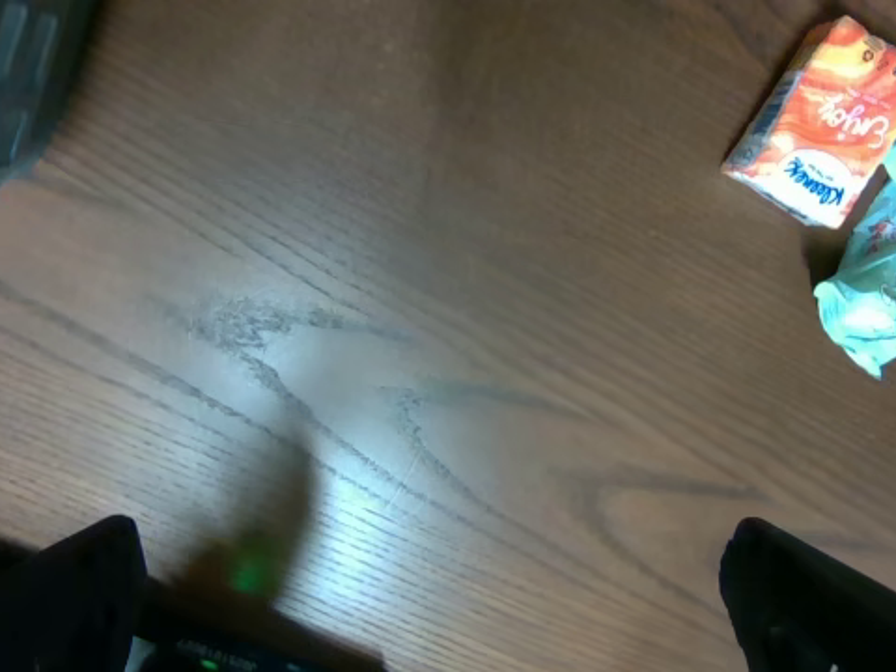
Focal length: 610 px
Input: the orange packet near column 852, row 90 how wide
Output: 5.3 cm wide.
